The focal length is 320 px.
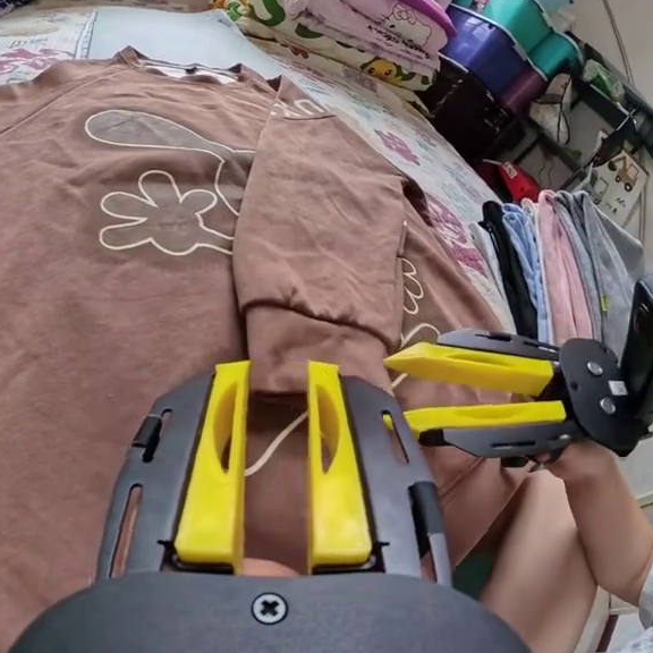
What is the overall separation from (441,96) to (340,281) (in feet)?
7.296

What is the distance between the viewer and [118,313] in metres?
0.208

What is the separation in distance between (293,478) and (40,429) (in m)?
0.180

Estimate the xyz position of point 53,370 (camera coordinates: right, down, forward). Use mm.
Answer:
(-185, 26, 164)

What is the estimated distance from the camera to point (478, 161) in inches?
87.85

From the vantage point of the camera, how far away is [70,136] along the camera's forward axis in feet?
0.895

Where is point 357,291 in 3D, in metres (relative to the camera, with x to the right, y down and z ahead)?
(0.036, -0.040, 0.366)

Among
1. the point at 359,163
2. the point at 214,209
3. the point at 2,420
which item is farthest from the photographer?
the point at 359,163

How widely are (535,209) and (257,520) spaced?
2.925 ft

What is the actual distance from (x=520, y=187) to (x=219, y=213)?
97.11 inches

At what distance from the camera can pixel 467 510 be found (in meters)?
0.288

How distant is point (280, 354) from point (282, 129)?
0.431 m

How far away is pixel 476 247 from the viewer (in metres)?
0.767

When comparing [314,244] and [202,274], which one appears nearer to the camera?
[202,274]

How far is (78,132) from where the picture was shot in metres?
0.282

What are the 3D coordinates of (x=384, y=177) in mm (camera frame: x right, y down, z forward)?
(118, -287, 583)

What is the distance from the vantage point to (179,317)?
23.4 centimetres

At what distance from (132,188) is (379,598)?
1.200ft

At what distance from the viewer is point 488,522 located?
29.4 centimetres

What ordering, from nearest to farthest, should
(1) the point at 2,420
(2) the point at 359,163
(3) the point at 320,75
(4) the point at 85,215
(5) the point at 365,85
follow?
(1) the point at 2,420 < (4) the point at 85,215 < (2) the point at 359,163 < (3) the point at 320,75 < (5) the point at 365,85

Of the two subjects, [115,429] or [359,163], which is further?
[359,163]

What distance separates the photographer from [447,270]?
505 mm

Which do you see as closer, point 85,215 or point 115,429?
point 115,429
